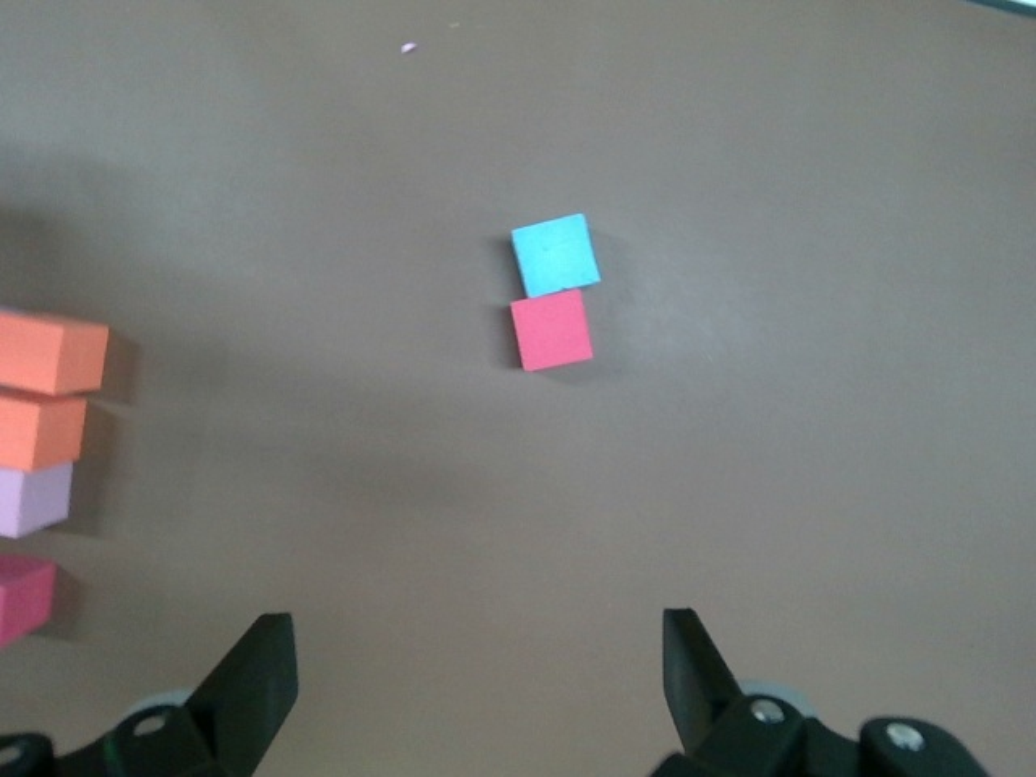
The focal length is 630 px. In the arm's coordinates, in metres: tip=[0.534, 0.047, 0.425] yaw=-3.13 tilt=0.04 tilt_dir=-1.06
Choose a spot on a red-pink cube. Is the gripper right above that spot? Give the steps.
Red-pink cube: pixel (552, 327)
Going straight down, the gripper lands at: (515, 417)
Error right in the picture ≈ 0.034 m
Error up in the picture ≈ 0.083 m
Picture right, in the arm's axes = (cos(yaw), sin(yaw)) = (cos(-3.13), sin(-3.13)) = (-1.000, -0.012)
Picture up, in the arm's axes = (-sin(yaw), cos(yaw)) = (0.012, -1.000)
Move = error right × picture right + error up × picture up = 0.034 × (-1.000, -0.012) + 0.083 × (0.012, -1.000) = (-0.033, -0.083) m
Goal = tip + move = (0.534, 0.047) + (-0.033, -0.083) = (0.501, -0.036) m
Length of the move = √((-0.033)² + (-0.083)²) = 0.089 m
Lined up (within 0.02 m)? 0.089 ≥ 0.02, so no
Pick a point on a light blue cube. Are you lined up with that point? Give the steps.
Light blue cube: pixel (556, 250)
Going straight down, the gripper lands at: (515, 417)
Error right in the picture ≈ 0.037 m
Error up in the picture ≈ 0.147 m
Picture right, in the arm's axes = (cos(yaw), sin(yaw)) = (cos(-3.13), sin(-3.13)) = (-1.000, -0.012)
Picture up, in the arm's axes = (-sin(yaw), cos(yaw)) = (0.012, -1.000)
Move = error right × picture right + error up × picture up = 0.037 × (-1.000, -0.012) + 0.147 × (0.012, -1.000) = (-0.035, -0.147) m
Goal = tip + move = (0.534, 0.047) + (-0.035, -0.147) = (0.499, -0.100) m
Length of the move = √((-0.035)² + (-0.147)²) = 0.151 m
Lined up (within 0.02 m)? 0.151 ≥ 0.02, so no
